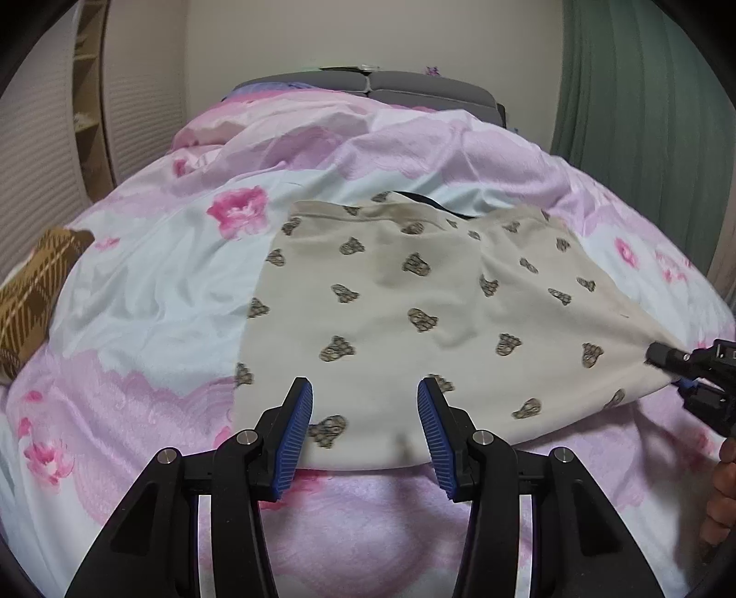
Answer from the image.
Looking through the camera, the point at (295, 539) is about 104mm away.
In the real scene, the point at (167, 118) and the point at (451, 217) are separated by 2170mm, point to point.
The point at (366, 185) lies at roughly 306mm from the camera.
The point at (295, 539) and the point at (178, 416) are 108mm apart.
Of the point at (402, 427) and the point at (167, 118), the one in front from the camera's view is the point at (402, 427).
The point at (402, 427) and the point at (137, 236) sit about 388mm from each other.
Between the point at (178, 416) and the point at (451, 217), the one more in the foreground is the point at (178, 416).
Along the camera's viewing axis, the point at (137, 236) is 280mm out.
